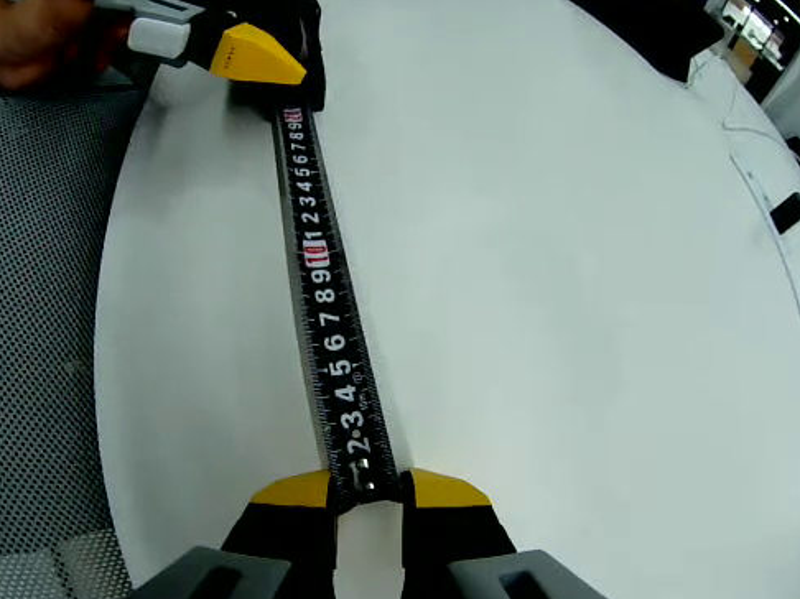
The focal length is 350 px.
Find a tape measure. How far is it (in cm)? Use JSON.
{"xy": [339, 377], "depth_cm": 11.8}
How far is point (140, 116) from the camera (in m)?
0.212
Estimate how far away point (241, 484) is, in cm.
12.5
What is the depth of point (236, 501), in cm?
12.2
